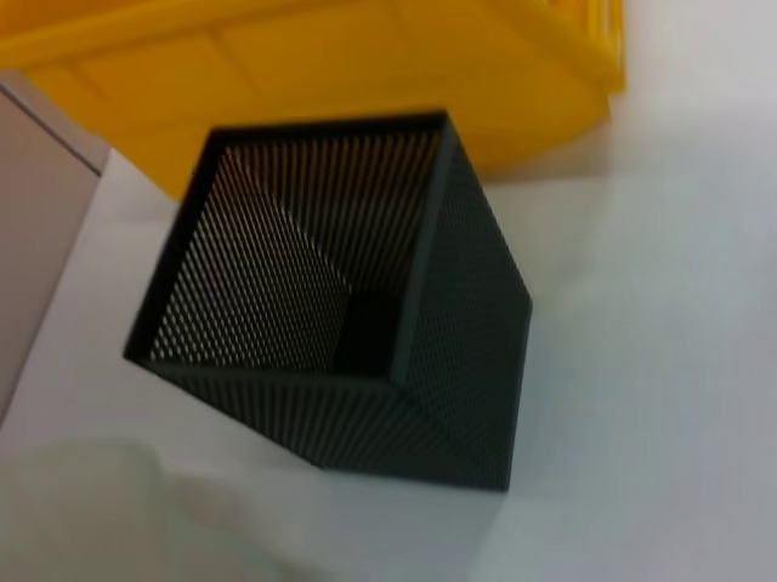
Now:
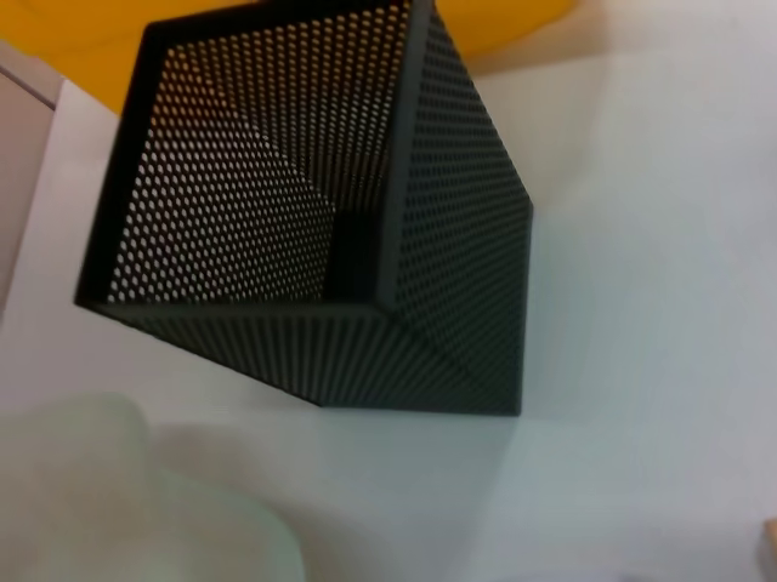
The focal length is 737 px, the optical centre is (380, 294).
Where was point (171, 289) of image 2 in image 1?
[203, 350]
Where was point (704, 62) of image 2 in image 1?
[690, 190]
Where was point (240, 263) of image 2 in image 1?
[264, 331]
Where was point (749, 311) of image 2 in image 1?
[718, 415]
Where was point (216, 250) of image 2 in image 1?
[245, 318]
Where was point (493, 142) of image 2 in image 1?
[500, 248]
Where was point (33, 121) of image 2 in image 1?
[80, 186]
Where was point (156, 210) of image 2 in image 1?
[199, 281]
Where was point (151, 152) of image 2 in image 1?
[201, 230]
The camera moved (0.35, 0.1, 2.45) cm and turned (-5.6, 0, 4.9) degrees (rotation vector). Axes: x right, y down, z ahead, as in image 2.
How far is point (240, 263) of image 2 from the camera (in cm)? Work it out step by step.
Match in image 1: (264, 331)
Lens distortion: small
With the camera's turn undone = (264, 331) rotated by (5.6, 0, -4.9) degrees = (265, 269)
Shift in x = 265 - 240 = 25 px
Pixels from centre = 265 - 380 = -115 px
Depth = (focal length * move right - pixels from centre * move ahead) / shift = (737 * 0.35 - (-115) * 2.45) / 25 = (257.95 - (-281.75)) / 25 = 539.7 / 25 = 21.6 cm
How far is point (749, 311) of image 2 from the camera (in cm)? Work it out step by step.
Match in image 1: (718, 415)
Lens distortion: small
With the camera's turn undone = (718, 415) rotated by (5.6, 0, -4.9) degrees = (721, 313)
Shift in x = 721 - 749 = -28 px
Pixels from centre = 721 - 380 = 341 px
Depth = (focal length * move right - pixels from centre * move ahead) / shift = (737 * 0.35 - 341 * 2.45) / (-28) = (257.95 - 835.45) / (-28) = -577.5 / (-28) = 20.6 cm
